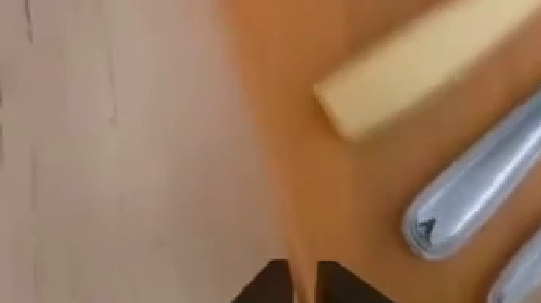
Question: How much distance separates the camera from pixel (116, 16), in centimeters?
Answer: ~14.6 cm

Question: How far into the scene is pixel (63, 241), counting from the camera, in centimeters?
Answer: ~14.7 cm

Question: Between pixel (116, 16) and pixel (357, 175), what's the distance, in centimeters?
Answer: ~8.2 cm

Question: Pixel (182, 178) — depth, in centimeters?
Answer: ~14.6 cm

